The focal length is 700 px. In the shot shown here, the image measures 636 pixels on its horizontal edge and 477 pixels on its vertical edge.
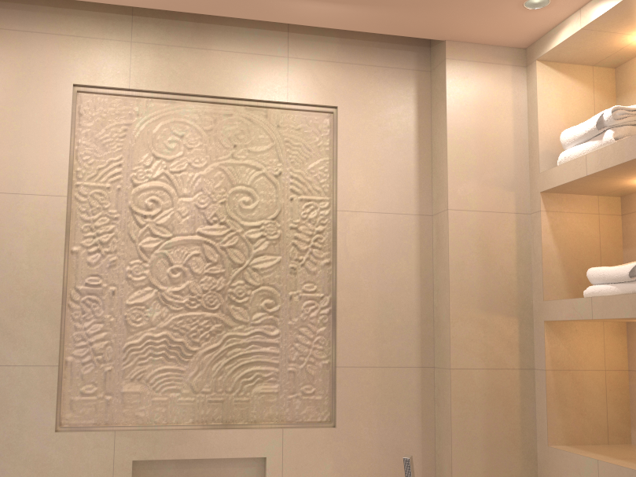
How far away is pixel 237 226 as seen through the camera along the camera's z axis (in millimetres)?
2807

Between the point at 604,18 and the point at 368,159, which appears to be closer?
the point at 604,18

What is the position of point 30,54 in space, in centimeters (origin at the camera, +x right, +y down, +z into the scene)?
(-111, -71, 267)

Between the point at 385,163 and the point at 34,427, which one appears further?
the point at 385,163

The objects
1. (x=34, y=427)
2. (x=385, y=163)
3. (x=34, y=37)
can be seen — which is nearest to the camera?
(x=34, y=427)

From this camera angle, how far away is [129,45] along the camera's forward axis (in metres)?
2.77

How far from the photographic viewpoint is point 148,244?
2.71 metres

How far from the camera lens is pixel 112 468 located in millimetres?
2539

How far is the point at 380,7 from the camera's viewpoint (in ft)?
8.74

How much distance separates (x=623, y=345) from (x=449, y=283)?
767 mm

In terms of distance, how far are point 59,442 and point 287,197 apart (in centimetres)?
128

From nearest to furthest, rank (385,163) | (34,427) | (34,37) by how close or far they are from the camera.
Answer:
1. (34,427)
2. (34,37)
3. (385,163)

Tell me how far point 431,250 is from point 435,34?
2.92 ft

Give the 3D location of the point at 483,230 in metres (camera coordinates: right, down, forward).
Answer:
(0.68, -0.03, 2.88)

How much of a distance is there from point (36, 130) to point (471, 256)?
1779 millimetres

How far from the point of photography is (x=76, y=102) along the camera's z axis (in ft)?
8.89

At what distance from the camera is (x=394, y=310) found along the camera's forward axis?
2.90 m

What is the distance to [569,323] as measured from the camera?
9.32 ft

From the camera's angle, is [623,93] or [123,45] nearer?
[123,45]

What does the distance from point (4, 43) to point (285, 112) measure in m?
1.13

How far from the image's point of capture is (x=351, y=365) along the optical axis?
2.82m

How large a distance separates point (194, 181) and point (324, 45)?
81 centimetres

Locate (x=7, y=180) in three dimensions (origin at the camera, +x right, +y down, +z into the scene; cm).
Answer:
(-117, -22, 258)
